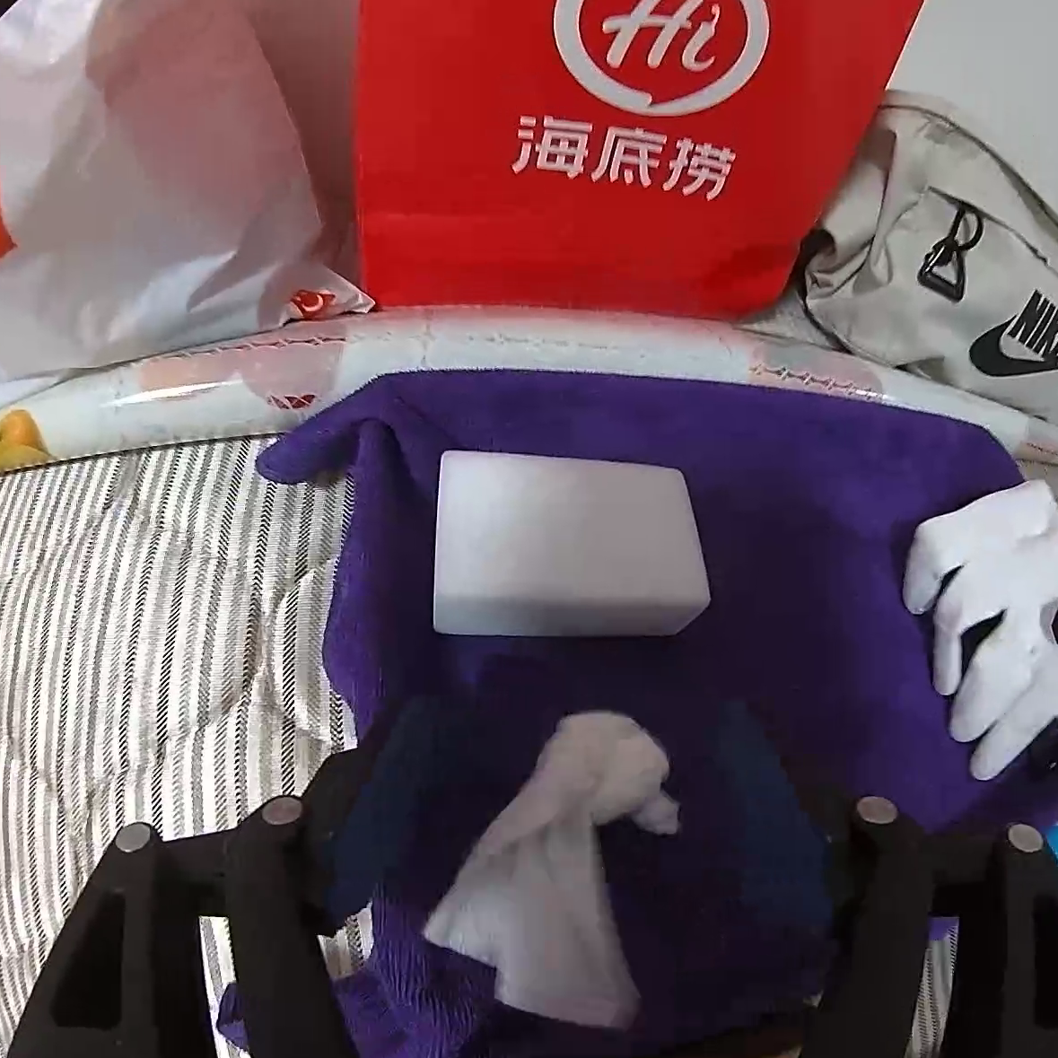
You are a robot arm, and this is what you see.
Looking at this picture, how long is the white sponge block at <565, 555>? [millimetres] 80
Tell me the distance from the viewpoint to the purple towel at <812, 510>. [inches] 9.0
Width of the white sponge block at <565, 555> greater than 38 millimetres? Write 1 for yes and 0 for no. 1
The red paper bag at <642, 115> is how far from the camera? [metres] 0.169
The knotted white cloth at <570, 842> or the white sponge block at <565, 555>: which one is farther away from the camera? white sponge block
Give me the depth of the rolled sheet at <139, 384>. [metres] 0.153
